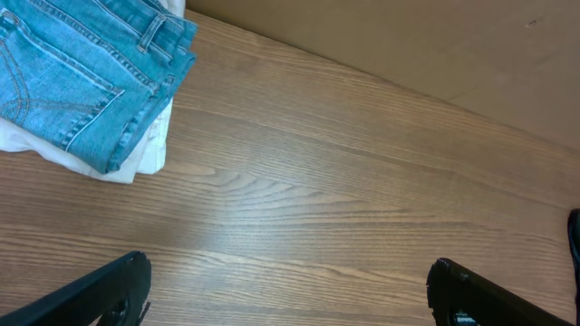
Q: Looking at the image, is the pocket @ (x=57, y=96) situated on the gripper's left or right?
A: Left, judging by the image.
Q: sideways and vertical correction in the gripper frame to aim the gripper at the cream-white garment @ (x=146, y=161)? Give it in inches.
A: Move the gripper 7.9 inches left and 4.0 inches down.
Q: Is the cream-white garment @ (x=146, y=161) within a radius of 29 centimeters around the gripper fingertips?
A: No.
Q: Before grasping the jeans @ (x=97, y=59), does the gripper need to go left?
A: Yes.
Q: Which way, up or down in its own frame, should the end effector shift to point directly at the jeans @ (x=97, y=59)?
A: In the end effector's frame, pointing straight at the jeans @ (x=97, y=59) requires the gripper to move up.
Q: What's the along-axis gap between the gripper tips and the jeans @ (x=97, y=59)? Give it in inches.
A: Roughly 11.3 inches ahead of the tips.
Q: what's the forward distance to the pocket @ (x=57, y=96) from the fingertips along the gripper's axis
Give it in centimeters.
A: Approx. 25.3 centimeters.
